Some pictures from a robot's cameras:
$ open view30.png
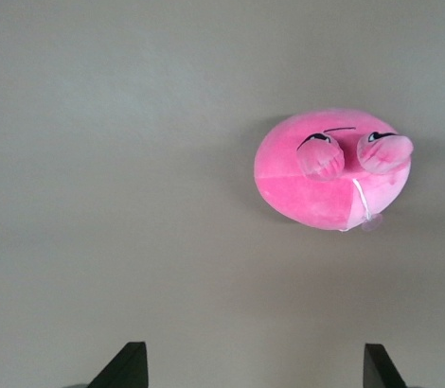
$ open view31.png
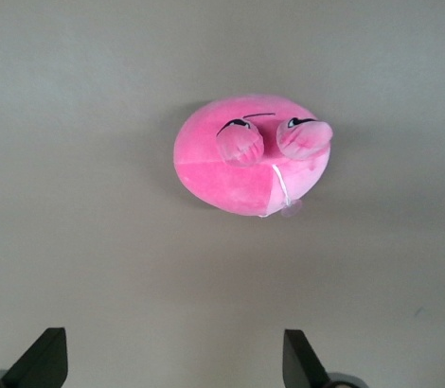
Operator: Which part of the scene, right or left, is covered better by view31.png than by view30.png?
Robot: Right
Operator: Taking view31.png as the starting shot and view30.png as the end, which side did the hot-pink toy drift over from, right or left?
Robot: Left
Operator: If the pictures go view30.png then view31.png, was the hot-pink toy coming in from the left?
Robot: No
